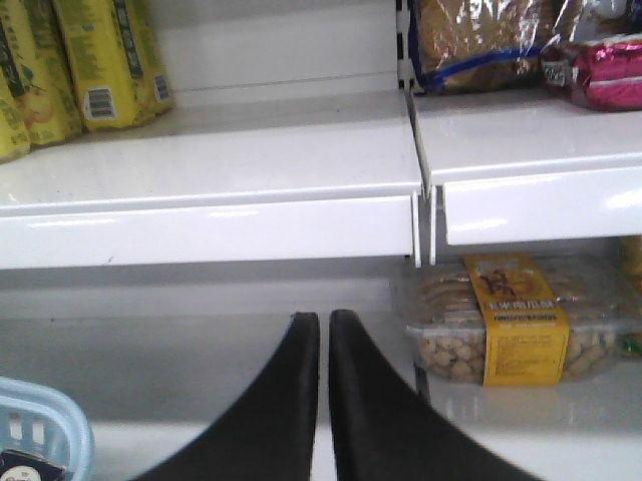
[request] what is the distance from camera to the spot at pixel column 144, row 304 minus the distance to the yellow label seen at column 502, row 321
A. 24.8 centimeters
B. 14.2 centimeters
[reply] A
[request] Can you tell me whether the shelf divider seen at column 421, row 200 or the spot at pixel column 143, row 406 is closer to the camera?
A. the spot at pixel column 143, row 406
B. the shelf divider seen at column 421, row 200
[reply] B
[request] what is distance of the spot at pixel column 130, row 38 to the camera
A. 24.7 centimeters
B. 47.8 centimeters
C. 12.7 centimeters
[reply] B
